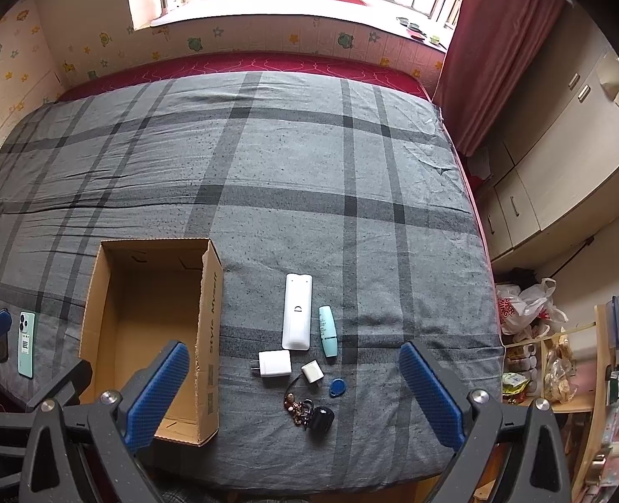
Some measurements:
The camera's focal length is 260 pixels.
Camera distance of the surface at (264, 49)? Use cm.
91.4 cm

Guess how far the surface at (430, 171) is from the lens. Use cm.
62.5 cm

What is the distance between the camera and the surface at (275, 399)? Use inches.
14.5 in

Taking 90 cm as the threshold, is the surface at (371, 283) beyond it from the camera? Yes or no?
no

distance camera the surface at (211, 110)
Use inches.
24.9 in

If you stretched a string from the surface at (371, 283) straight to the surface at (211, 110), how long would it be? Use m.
0.640 m

